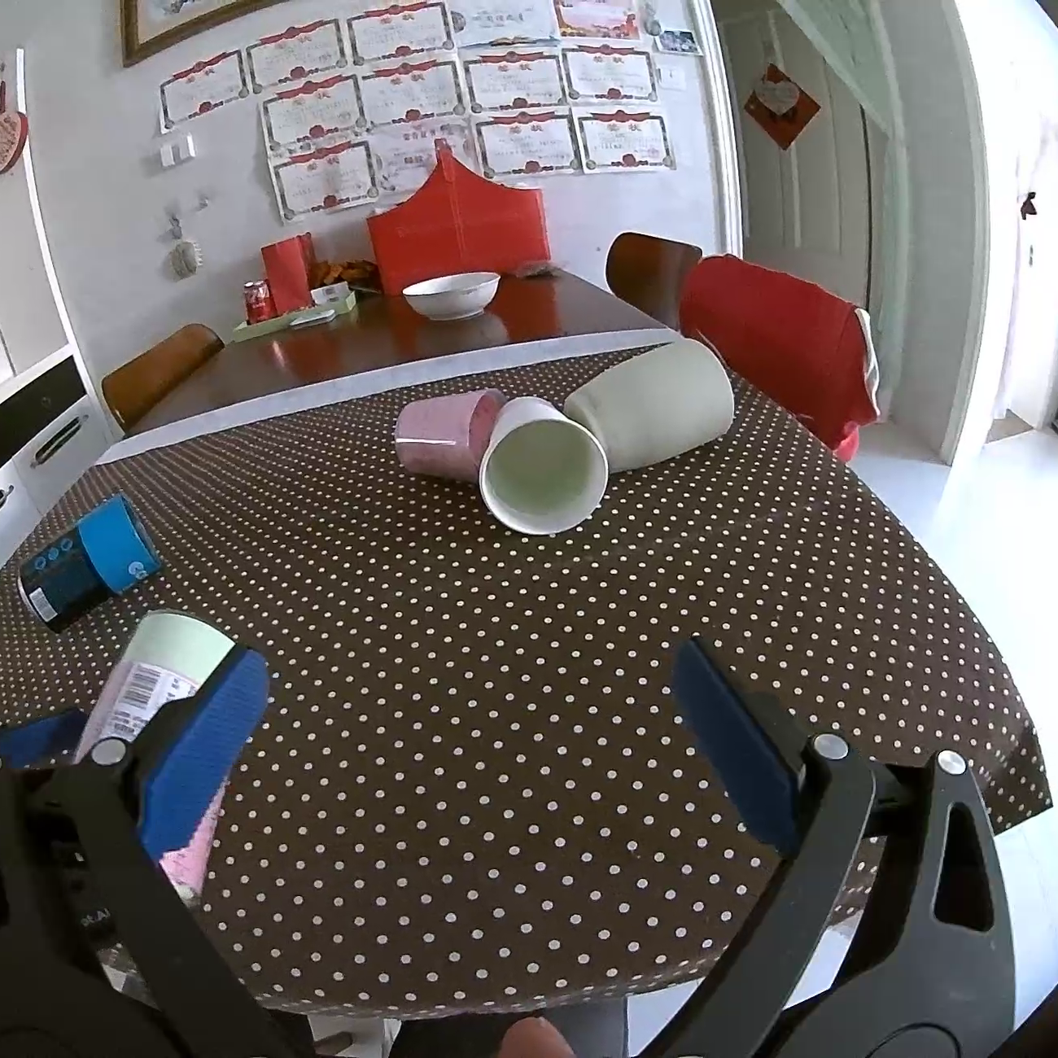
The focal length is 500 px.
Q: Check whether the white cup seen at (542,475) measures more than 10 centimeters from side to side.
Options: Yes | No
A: No
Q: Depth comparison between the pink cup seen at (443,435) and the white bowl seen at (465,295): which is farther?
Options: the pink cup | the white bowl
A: the white bowl
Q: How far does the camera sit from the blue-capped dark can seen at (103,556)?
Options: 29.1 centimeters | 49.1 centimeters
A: 29.1 centimeters
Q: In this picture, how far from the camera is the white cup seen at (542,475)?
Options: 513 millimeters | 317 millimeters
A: 317 millimeters
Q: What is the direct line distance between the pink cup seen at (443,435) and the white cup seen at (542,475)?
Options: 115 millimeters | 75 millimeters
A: 75 millimeters
